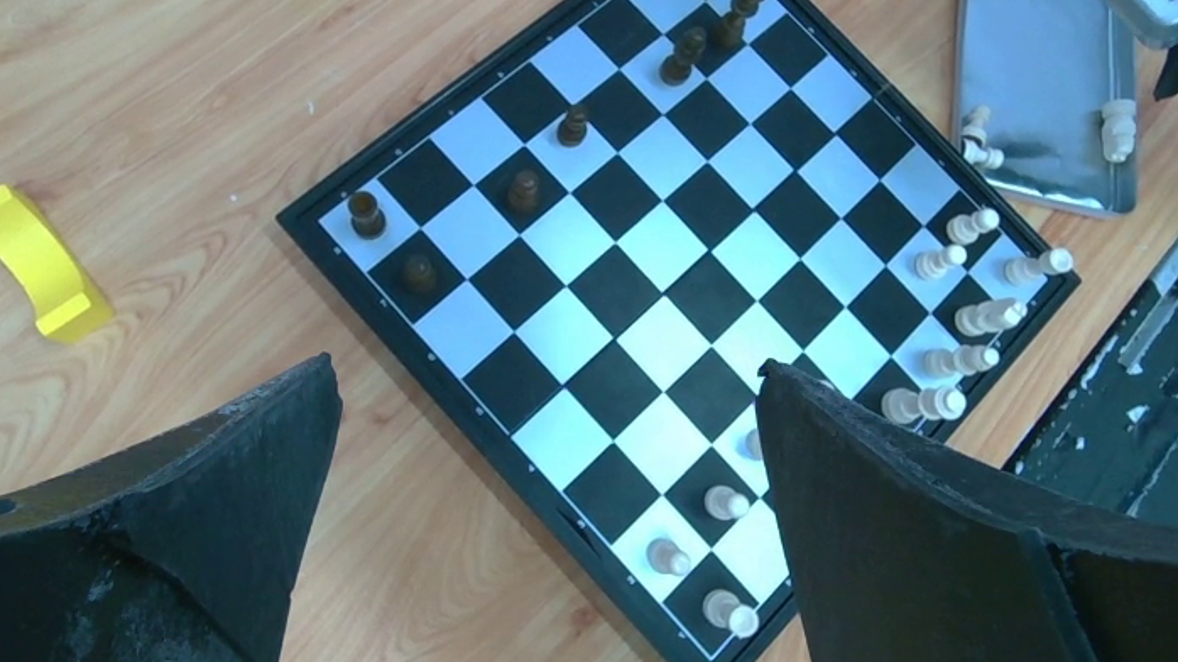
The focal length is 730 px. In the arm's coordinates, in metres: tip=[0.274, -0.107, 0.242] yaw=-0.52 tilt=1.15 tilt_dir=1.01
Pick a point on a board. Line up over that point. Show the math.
Board: at (707, 249)
Spot straight below the gripper: (507, 437)
Offset right in the image ≈ 0.103 m
Offset up in the image ≈ 0.099 m
Image right, in the arm's axes = (cos(yaw), sin(yaw)) = (cos(-0.52), sin(-0.52)) = (0.868, -0.497)
Image up, in the arm's axes = (-sin(yaw), cos(yaw)) = (0.497, 0.868)
Move = offset right · image right + offset up · image up = 0.103 · (0.868, -0.497) + 0.099 · (0.497, 0.868) = (0.139, 0.035) m
Target = tip + move = (0.274, -0.107) + (0.139, 0.035) = (0.413, -0.072) m
Length of the move = √(0.139² + 0.035²) = 0.143 m
Lined up before the move (within 0.02 m)? 0.143 ≥ 0.02, so no
